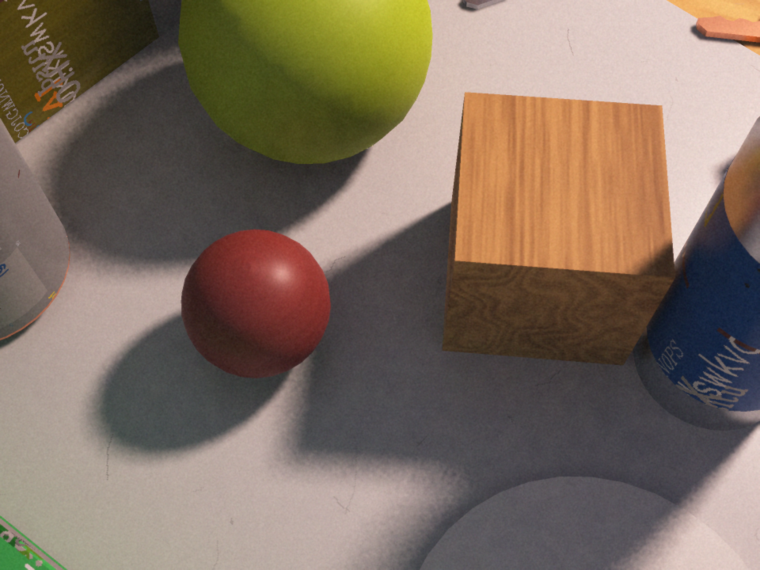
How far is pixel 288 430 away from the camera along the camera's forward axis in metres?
0.25

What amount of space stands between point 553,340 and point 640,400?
0.101 ft

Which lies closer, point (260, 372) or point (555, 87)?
point (260, 372)

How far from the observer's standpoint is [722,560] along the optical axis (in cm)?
22.5

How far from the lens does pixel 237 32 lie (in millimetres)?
235

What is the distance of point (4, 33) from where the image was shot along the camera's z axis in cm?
26.2

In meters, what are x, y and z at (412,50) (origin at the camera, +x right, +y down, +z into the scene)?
(0.009, -0.065, 0.249)

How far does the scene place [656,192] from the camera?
221 mm

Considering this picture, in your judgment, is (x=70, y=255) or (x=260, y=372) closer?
(x=260, y=372)

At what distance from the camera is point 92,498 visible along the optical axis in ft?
0.78

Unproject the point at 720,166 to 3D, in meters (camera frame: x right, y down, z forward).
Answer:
(0.109, -0.038, 0.288)

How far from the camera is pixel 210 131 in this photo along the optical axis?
29.5 centimetres

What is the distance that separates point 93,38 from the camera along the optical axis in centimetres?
29.0

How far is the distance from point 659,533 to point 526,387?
0.05m

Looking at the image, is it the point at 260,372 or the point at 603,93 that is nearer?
the point at 260,372

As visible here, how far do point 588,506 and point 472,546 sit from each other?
0.03 metres

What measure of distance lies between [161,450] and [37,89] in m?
0.12
